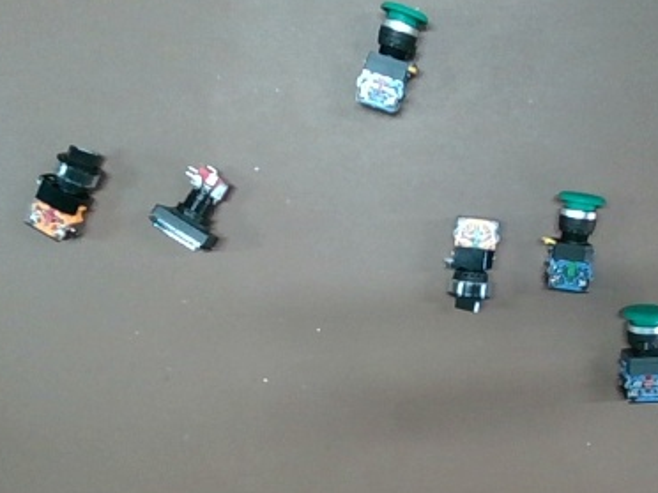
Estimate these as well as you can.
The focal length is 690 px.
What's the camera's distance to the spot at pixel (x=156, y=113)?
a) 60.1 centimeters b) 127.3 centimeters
a)
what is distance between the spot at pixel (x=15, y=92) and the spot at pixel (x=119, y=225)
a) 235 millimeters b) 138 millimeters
b)
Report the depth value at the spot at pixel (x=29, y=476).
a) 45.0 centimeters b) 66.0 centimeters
b)
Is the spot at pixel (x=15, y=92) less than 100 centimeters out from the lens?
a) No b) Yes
b)
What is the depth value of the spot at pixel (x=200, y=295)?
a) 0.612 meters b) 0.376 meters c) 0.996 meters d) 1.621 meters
a)
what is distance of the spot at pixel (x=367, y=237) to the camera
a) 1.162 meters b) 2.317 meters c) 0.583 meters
c)
